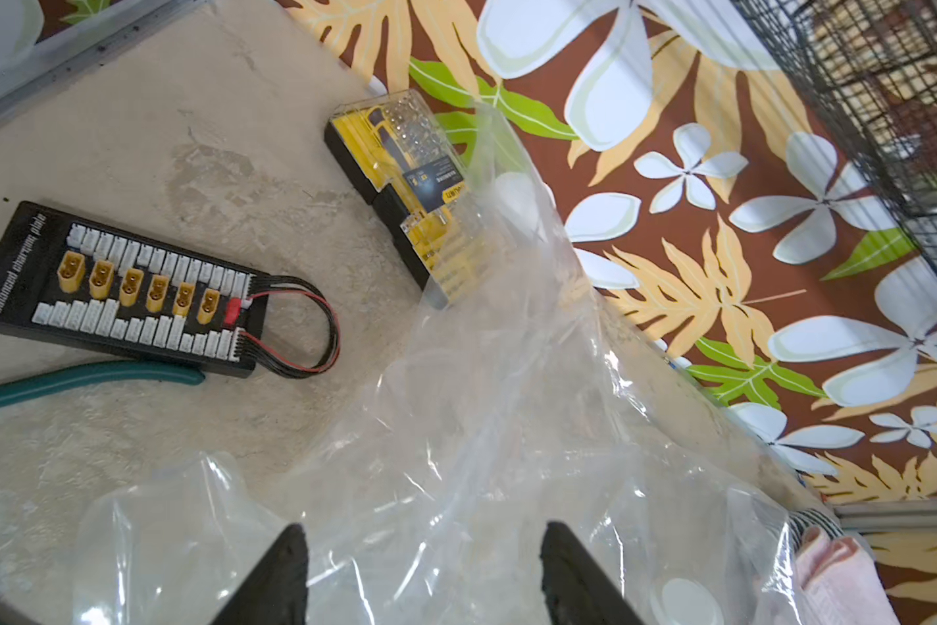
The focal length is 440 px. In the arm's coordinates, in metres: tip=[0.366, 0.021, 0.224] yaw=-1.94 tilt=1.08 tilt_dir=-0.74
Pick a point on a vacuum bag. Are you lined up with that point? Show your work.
Vacuum bag: pixel (487, 457)
Where the gripper would land if lowered straight down: (221, 553)
Offset right in the picture ~ 0.198 m
Offset up in the picture ~ 0.068 m
Picture right, in the arm's axes = (cos(yaw), sin(yaw)) = (cos(-1.94), sin(-1.94)) = (-0.361, -0.933)
Picture up, in the arm's axes = (-sin(yaw), cos(yaw)) = (0.933, -0.361)
Move = offset right * picture right + offset up * picture up = 0.198 * (-0.361, -0.933) + 0.068 * (0.933, -0.361) = (-0.008, -0.209) m
New position = tip + move = (0.366, 0.021) + (-0.008, -0.209) = (0.358, -0.188) m
Length of the move = sqrt((-0.008)**2 + (-0.209)**2) = 0.209 m
Lined up (within 0.02 m)? 0.209 >= 0.02, so no
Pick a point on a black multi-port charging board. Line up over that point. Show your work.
Black multi-port charging board: pixel (111, 294)
Where the gripper would land if lowered straight down: (221, 553)
Offset right in the picture ~ -0.089 m
Offset up in the picture ~ 0.122 m
Picture right, in the arm's axes = (cos(yaw), sin(yaw)) = (cos(-1.94), sin(-1.94)) = (-0.361, -0.933)
Picture up, in the arm's axes = (-sin(yaw), cos(yaw)) = (0.933, -0.361)
Move = offset right * picture right + offset up * picture up = -0.089 * (-0.361, -0.933) + 0.122 * (0.933, -0.361) = (0.146, 0.039) m
New position = tip + move = (0.366, 0.021) + (0.146, 0.039) = (0.512, 0.060) m
Length of the move = sqrt(0.146**2 + 0.039**2) = 0.151 m
Lined up before the move (within 0.02 m)? 0.151 >= 0.02, so no
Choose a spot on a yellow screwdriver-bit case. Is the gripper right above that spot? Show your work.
Yellow screwdriver-bit case: pixel (412, 184)
Where the gripper would land if lowered straight down: (221, 553)
Offset right in the picture ~ 0.091 m
Offset up in the picture ~ 0.266 m
Picture right, in the arm's axes = (cos(yaw), sin(yaw)) = (cos(-1.94), sin(-1.94)) = (-0.361, -0.933)
Picture up, in the arm's axes = (-sin(yaw), cos(yaw)) = (0.933, -0.361)
Move = offset right * picture right + offset up * picture up = 0.091 * (-0.361, -0.933) + 0.266 * (0.933, -0.361) = (0.215, -0.181) m
New position = tip + move = (0.366, 0.021) + (0.215, -0.181) = (0.581, -0.160) m
Length of the move = sqrt(0.215**2 + (-0.181)**2) = 0.281 m
Lined up (within 0.02 m)? 0.281 >= 0.02, so no
